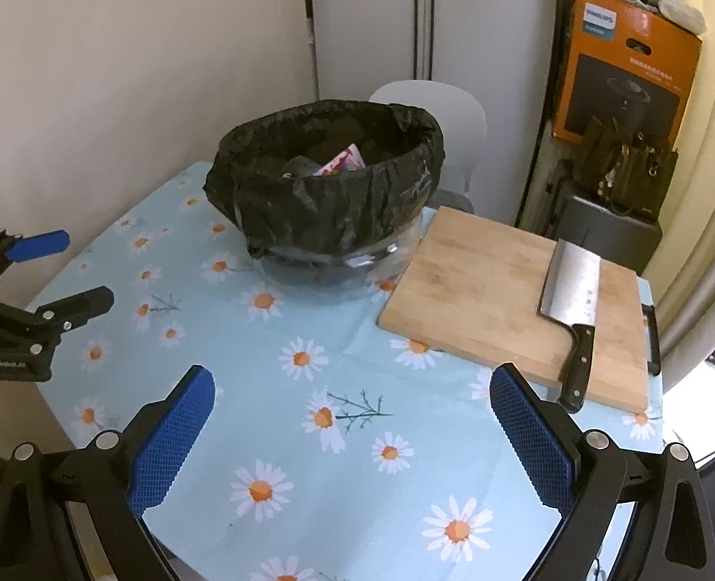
**What is the distance between the camera and pixel (412, 454)?
A) 10 centimetres
B) 15 centimetres
C) 21 centimetres
D) 30 centimetres**
D

**Estimate depth: pixel (80, 345).
A) 19 centimetres
B) 75 centimetres
C) 148 centimetres
D) 38 centimetres**
D

**So how far away from us is pixel (554, 176) in this picture?
A) 97 centimetres
B) 61 centimetres
C) 155 centimetres**
A

**Depth to pixel (235, 247), please.
A) 51 centimetres
B) 92 centimetres**
A

